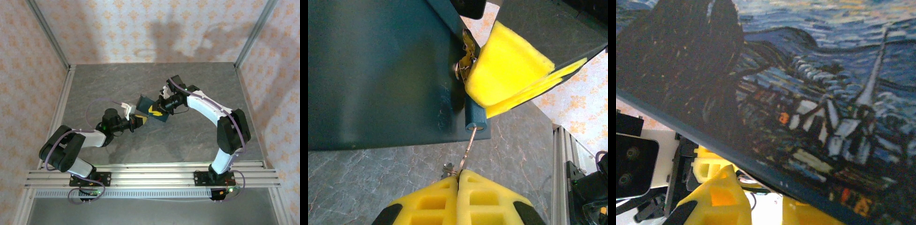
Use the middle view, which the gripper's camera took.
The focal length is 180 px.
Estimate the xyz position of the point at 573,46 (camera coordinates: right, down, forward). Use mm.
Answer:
(57, -32, 88)

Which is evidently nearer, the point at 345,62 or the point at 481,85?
the point at 345,62

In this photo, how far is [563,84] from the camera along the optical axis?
2.072 ft

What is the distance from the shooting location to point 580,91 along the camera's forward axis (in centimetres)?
61.6

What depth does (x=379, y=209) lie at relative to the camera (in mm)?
172

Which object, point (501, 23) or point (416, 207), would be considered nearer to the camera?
point (416, 207)

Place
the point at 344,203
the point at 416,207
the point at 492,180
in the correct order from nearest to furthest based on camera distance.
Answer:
the point at 416,207 < the point at 344,203 < the point at 492,180

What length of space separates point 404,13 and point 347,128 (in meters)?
0.045

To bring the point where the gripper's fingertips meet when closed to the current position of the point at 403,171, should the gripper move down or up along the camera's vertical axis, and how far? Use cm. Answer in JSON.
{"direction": "down", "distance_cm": 3.2}

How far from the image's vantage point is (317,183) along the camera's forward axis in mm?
157

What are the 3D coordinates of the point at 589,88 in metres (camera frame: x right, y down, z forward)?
(0.441, -0.081, 0.599)

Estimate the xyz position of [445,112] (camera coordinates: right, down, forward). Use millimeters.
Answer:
(-5, 0, 89)

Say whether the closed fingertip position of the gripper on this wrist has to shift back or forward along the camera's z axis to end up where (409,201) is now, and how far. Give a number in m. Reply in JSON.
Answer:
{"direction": "back", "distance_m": 0.027}

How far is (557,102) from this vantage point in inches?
25.98

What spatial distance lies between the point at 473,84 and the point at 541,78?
0.032m

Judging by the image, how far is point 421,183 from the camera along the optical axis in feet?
0.698

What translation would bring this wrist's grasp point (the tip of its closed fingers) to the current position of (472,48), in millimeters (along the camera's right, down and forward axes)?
(9, -74, 19)

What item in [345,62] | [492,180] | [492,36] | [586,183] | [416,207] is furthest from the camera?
[586,183]

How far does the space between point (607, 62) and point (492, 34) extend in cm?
65.6

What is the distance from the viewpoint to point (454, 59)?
0.333 feet

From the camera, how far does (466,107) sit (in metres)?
0.093

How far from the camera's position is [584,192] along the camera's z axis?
382 mm

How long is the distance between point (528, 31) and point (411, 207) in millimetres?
90

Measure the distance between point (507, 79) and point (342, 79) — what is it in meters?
0.066

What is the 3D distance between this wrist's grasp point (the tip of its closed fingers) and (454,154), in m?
0.183

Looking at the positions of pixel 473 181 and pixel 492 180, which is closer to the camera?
pixel 473 181

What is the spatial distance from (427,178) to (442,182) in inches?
6.03
